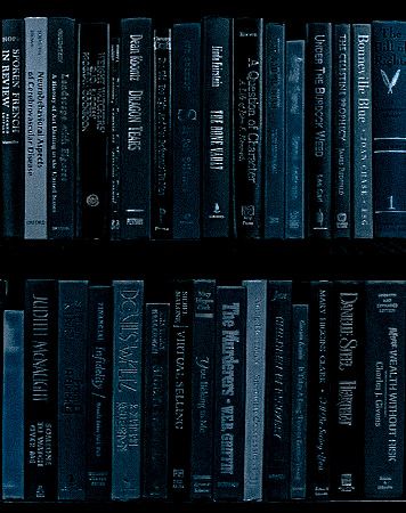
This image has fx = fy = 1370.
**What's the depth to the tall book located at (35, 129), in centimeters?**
The camera is 149.9cm from the tall book located at (35, 129).

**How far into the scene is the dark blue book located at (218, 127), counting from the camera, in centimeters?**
I'd estimate 150.4cm.

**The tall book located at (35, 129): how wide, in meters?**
It measures about 0.025m.

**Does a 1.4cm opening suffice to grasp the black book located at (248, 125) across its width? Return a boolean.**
false

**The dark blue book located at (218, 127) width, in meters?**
Around 0.030m, I'd say.

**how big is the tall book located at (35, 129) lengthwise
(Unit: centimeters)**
Best guess, 24.0cm.

